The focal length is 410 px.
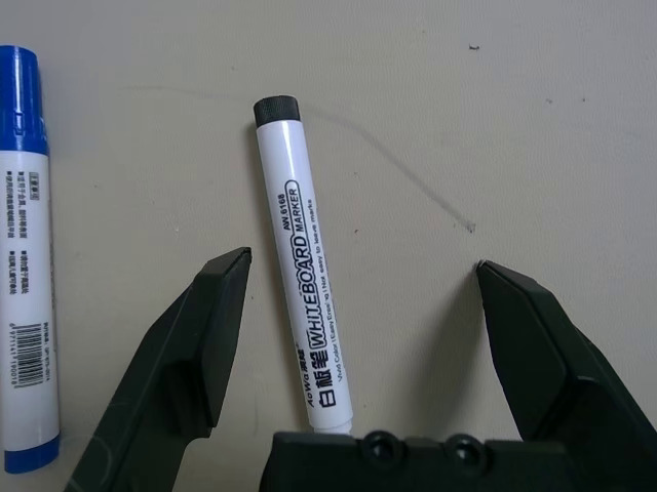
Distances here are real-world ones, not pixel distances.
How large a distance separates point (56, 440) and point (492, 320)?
142mm

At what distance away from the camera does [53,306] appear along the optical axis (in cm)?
13.4

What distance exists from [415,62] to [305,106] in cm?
3.9

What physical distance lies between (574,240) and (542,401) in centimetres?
6.9

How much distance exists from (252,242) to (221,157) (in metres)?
0.030

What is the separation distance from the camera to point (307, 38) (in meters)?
0.131

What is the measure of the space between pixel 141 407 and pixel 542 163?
13.1 cm

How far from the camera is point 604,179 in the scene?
13.0cm

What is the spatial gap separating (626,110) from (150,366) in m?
0.156

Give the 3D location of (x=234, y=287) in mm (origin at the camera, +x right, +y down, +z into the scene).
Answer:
(-24, 10, 106)

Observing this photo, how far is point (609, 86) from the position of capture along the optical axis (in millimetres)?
129

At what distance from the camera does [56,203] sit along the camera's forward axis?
5.24 inches

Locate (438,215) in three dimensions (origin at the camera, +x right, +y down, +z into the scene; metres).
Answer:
(0.036, -0.011, 0.131)

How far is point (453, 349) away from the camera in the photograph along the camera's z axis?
13.2 centimetres

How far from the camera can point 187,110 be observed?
0.433ft

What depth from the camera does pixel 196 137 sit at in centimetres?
13.2

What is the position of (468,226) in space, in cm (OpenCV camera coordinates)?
(4.6, -0.8, 13.1)

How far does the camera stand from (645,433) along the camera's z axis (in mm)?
65
